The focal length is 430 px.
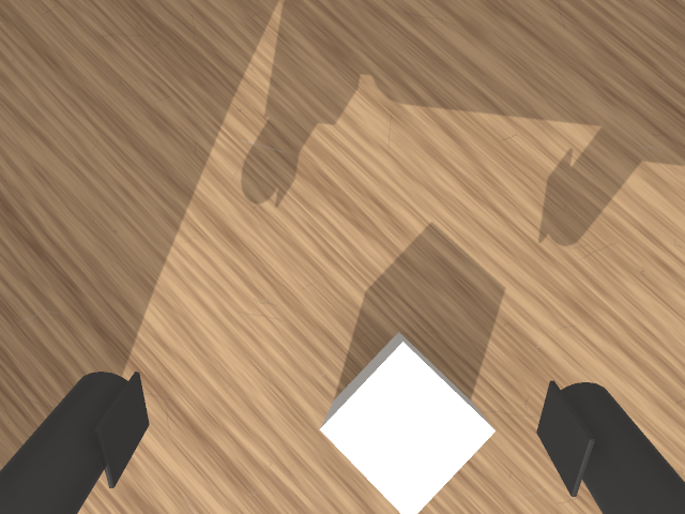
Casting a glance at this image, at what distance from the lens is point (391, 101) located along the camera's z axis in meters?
0.15

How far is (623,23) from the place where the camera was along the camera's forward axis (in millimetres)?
142

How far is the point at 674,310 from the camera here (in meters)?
0.13

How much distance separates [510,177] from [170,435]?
0.14 metres

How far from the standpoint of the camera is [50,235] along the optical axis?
155mm

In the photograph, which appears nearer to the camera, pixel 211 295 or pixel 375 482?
pixel 375 482

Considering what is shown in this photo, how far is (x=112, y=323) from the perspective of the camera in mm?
150

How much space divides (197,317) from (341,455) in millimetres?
67

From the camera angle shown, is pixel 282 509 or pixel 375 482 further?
pixel 282 509

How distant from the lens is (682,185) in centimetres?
13.6

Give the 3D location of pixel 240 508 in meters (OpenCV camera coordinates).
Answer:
(-0.033, 0.082, 0.140)

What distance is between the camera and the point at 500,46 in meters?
0.15

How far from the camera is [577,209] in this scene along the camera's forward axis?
13.8 centimetres

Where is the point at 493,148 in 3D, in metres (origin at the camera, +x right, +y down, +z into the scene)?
(0.051, -0.036, 0.143)

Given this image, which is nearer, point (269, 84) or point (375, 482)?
point (375, 482)

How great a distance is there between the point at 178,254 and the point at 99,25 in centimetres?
9.4

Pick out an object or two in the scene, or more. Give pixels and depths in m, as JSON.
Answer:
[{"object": "cube", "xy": [405, 425], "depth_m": 0.107}]

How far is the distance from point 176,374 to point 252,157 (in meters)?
0.08
